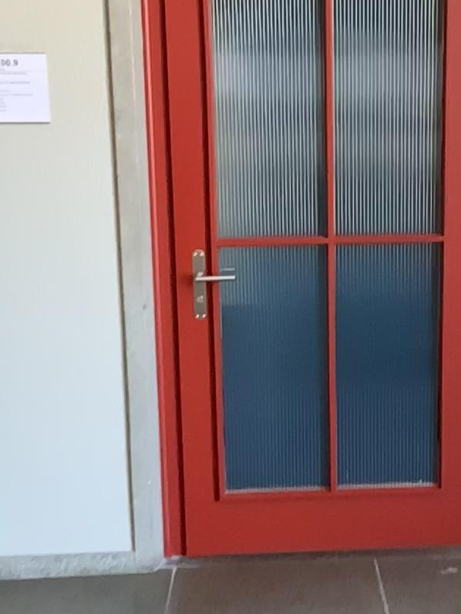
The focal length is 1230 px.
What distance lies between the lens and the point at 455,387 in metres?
4.12

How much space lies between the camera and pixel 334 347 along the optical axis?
164 inches

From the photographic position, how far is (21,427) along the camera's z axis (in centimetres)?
413

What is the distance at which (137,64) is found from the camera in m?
3.93

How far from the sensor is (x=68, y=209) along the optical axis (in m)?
4.00

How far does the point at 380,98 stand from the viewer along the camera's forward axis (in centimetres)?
401

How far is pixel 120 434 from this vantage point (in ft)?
13.6

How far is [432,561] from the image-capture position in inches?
164

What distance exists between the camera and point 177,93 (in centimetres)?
398
